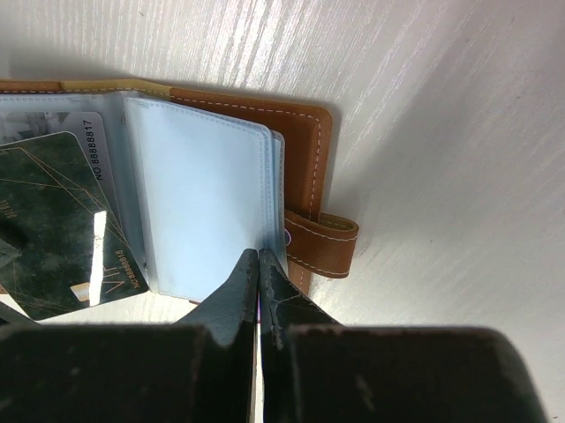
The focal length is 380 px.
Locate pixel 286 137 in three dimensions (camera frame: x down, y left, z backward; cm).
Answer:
(-2.5, -0.1, -12.9)

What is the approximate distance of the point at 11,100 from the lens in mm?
124

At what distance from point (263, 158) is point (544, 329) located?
11.7 centimetres

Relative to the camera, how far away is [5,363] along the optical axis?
1.21 inches

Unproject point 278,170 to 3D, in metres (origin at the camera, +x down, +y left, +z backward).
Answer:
(-0.013, 0.001, -0.126)

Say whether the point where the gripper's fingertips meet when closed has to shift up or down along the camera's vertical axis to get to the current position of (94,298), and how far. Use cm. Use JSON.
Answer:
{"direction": "down", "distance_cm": 2.2}

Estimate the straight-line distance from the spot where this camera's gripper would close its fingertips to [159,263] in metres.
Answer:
0.051

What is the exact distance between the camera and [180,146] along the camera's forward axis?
0.135m

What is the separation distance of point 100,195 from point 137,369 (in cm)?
12.4

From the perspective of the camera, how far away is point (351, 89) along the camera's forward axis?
11.9cm

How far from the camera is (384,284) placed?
15.1 cm

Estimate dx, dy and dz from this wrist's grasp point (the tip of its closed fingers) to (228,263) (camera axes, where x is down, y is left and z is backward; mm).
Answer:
(4, 13, -8)

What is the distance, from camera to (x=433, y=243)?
0.137 meters

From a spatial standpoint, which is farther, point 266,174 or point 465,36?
point 266,174

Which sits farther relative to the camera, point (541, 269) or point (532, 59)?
point (541, 269)

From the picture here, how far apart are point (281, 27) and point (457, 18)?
0.049 meters

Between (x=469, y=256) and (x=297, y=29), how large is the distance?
95 mm

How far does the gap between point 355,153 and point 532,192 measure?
0.054 meters

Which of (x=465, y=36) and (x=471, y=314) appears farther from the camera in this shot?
(x=471, y=314)

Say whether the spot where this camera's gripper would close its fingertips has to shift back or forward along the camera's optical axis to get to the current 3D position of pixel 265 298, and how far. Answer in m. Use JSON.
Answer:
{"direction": "back", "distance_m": 0.055}

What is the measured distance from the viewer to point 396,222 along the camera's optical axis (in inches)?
5.39

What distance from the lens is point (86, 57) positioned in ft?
0.459

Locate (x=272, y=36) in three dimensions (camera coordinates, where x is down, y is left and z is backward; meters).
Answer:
(-0.054, 0.003, -0.118)

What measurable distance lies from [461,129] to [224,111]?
0.075 metres

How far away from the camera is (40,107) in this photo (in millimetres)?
127
